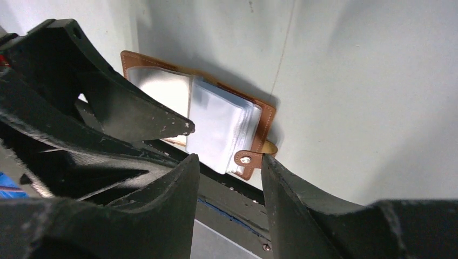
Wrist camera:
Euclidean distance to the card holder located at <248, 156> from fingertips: 8.3 cm
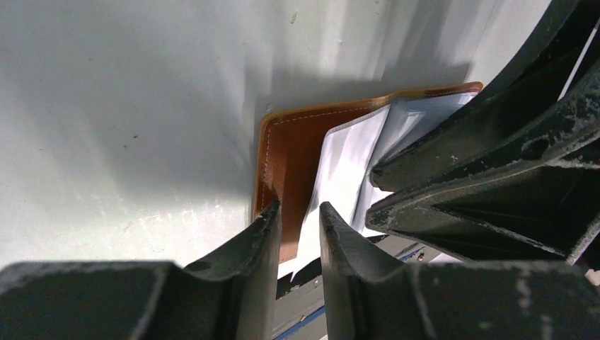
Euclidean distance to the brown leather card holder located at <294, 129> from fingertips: 4.0 cm
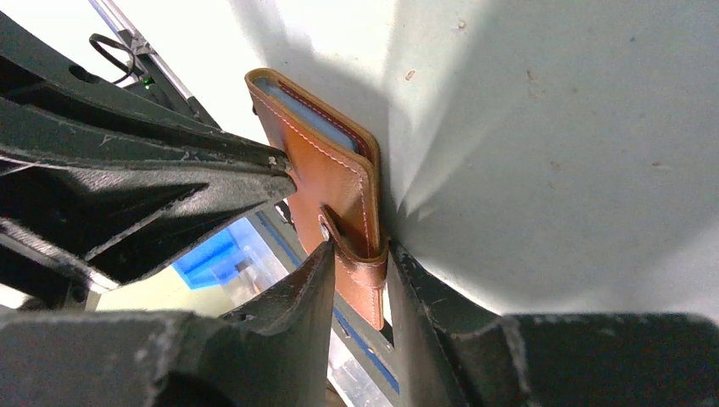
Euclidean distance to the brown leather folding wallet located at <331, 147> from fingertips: 4.9 cm
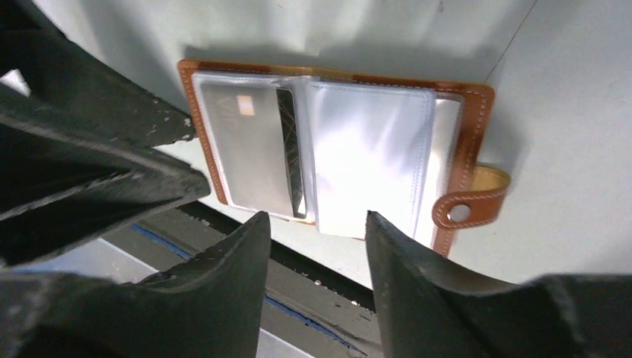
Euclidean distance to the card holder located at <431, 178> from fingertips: 6.1 cm
